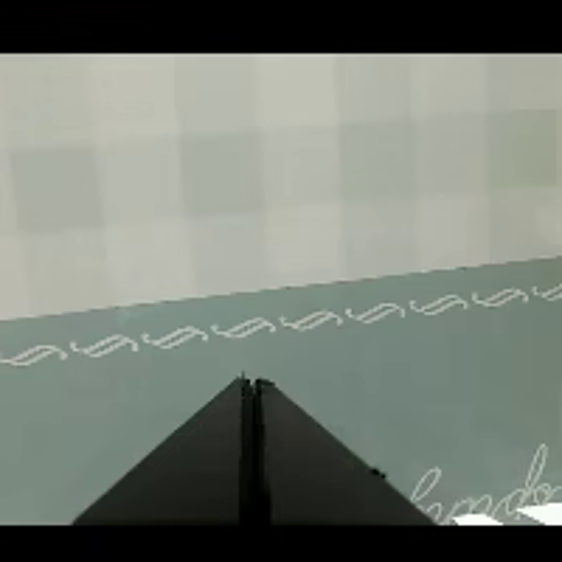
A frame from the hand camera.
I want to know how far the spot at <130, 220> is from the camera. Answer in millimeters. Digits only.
321
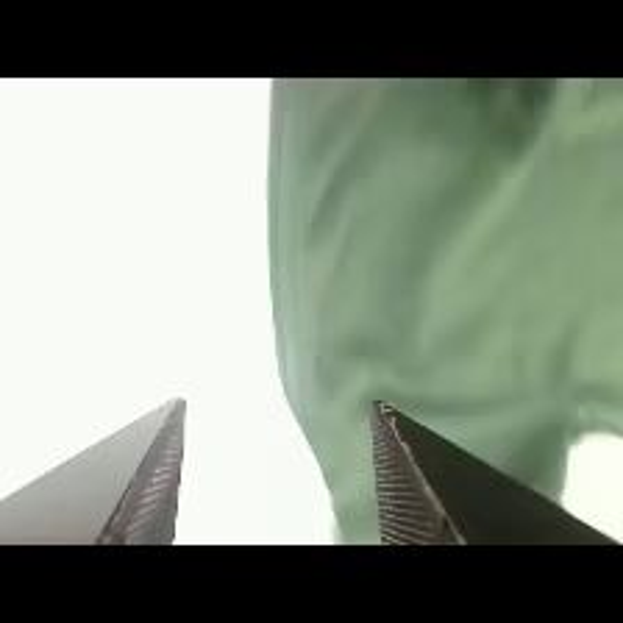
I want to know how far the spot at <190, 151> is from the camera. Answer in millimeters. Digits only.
212
